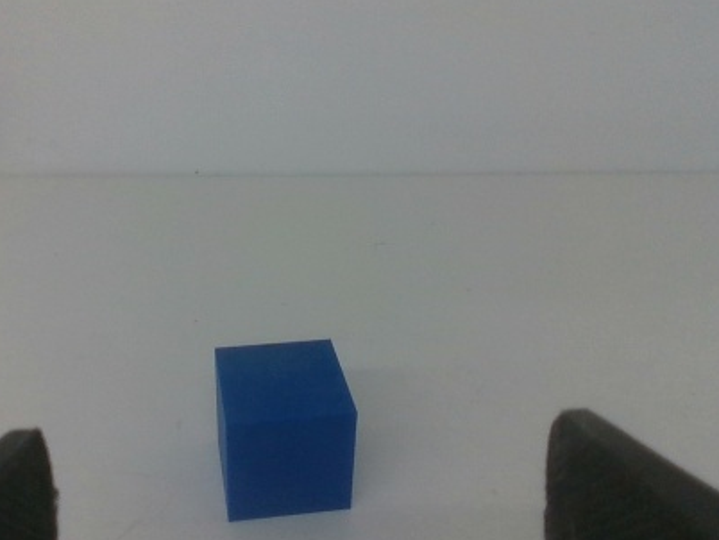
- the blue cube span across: 0.053 metres
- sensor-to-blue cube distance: 0.306 metres
